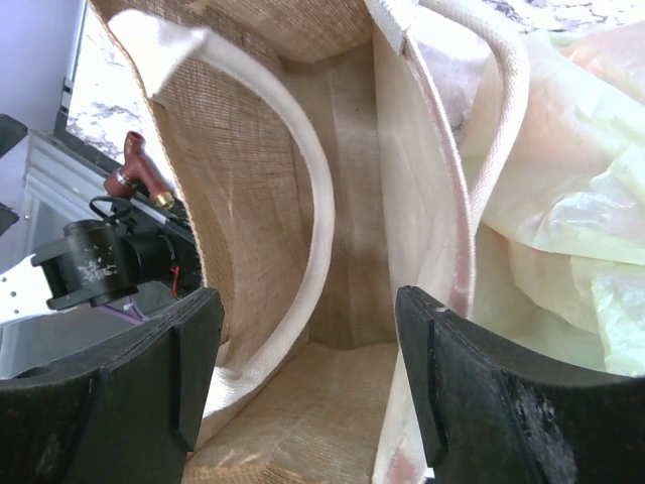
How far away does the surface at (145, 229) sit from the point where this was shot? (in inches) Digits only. 20.2
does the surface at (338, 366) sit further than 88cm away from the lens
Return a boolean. false
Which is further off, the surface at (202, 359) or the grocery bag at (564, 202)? grocery bag at (564, 202)
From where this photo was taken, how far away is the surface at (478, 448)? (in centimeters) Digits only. 7.4
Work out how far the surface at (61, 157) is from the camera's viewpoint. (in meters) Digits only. 0.570
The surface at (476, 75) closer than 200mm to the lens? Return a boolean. false
